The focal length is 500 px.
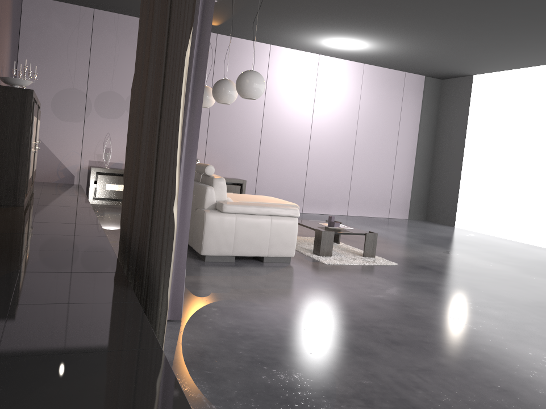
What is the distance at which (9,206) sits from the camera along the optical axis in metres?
4.55

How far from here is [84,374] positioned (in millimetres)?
1487

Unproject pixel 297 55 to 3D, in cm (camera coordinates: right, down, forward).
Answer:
(45, -274, 913)

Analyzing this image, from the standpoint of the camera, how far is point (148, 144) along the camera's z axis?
314cm

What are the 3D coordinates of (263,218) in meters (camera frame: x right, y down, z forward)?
(-0.08, 0.13, 4.67)

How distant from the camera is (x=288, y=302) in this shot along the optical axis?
3526 mm

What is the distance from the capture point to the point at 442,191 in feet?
34.0

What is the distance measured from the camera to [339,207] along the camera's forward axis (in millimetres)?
9891

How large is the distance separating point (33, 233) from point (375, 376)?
7.97 ft

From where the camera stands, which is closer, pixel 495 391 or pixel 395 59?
pixel 495 391

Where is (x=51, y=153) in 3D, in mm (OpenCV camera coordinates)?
(-3419, -786, 7733)

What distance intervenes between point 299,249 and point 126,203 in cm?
226

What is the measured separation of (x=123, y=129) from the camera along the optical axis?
8105mm

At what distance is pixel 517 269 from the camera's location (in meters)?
5.86

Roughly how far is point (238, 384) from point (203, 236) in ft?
7.74

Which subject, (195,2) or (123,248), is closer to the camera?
(195,2)

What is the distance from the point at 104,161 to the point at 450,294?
560cm

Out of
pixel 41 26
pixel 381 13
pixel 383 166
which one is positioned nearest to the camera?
pixel 381 13

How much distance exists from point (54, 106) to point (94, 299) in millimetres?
6359

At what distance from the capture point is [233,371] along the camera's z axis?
233cm

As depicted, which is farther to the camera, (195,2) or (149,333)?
(195,2)

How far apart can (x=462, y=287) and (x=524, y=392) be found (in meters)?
2.21

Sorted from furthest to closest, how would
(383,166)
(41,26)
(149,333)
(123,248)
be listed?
(383,166) → (41,26) → (123,248) → (149,333)
